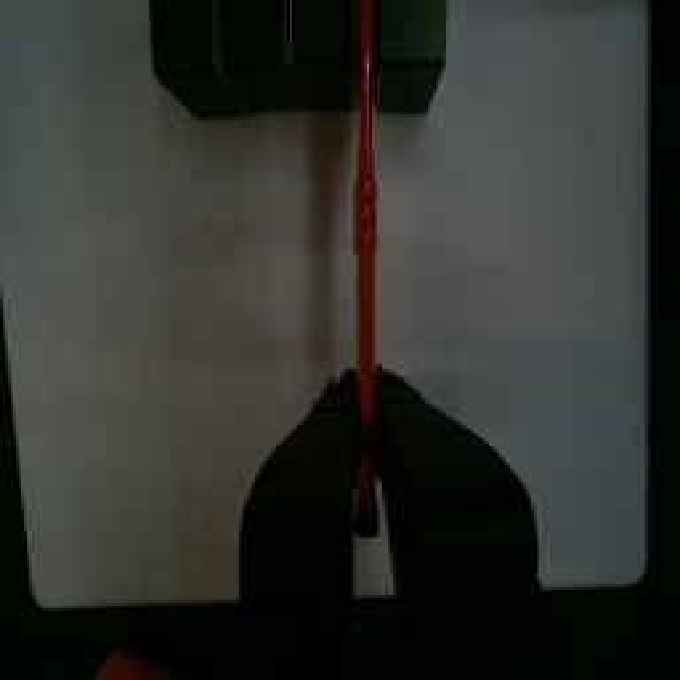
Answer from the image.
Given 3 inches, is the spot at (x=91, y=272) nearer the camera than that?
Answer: no
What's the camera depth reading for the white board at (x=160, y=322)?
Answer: approximately 6.9 inches
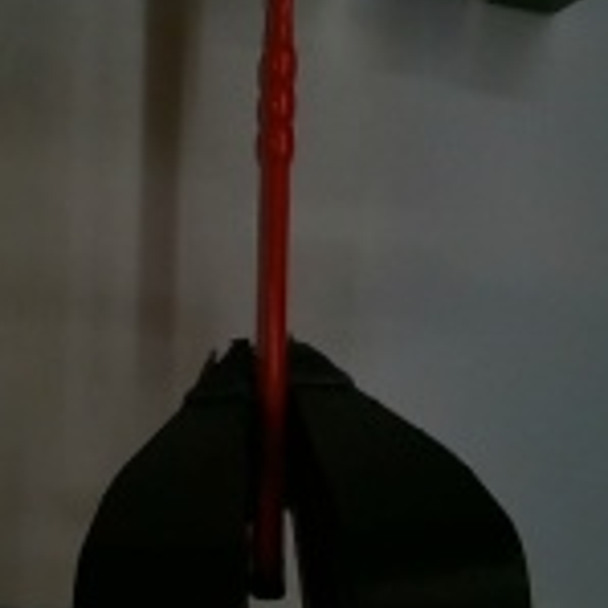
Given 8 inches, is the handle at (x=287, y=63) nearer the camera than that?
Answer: yes
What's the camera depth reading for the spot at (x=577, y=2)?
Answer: approximately 7.4 inches
